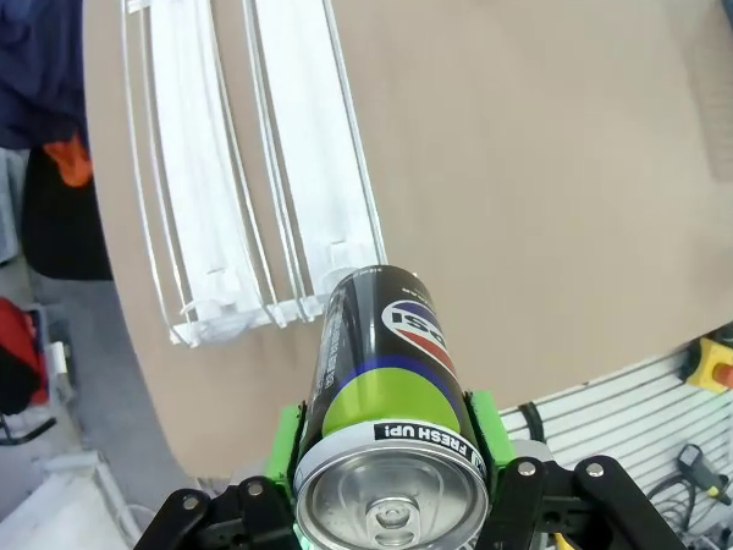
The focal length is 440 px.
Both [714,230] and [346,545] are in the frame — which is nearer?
[346,545]

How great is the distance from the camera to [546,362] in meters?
0.440

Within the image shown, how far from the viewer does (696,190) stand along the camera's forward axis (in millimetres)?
431

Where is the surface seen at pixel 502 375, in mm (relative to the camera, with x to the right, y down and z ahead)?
(143, 105, 438)

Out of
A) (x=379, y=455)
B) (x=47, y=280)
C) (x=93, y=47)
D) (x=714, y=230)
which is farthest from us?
(x=47, y=280)

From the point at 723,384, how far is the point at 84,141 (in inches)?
51.07

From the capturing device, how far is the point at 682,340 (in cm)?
44.9

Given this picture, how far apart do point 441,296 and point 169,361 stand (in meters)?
0.285

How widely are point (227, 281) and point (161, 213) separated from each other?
3.84 inches

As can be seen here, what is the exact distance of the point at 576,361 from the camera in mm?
442

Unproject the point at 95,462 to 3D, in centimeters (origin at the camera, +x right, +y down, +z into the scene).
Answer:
(-101.6, 68.2, 132.7)

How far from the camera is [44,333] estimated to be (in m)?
1.159

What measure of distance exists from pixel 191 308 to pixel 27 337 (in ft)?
3.788

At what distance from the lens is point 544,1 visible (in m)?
0.401

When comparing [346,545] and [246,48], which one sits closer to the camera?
[346,545]

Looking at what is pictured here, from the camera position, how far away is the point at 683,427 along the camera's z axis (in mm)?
615

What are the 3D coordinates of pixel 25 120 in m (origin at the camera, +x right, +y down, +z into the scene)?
(-0.721, -0.337, 0.696)

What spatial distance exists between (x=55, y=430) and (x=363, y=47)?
1717mm

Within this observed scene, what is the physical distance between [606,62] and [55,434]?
76.06 inches

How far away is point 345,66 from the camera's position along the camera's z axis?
0.397 m

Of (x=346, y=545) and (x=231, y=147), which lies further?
(x=231, y=147)

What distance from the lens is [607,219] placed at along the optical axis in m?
0.429

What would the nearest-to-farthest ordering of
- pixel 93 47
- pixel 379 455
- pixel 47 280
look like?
1. pixel 379 455
2. pixel 93 47
3. pixel 47 280
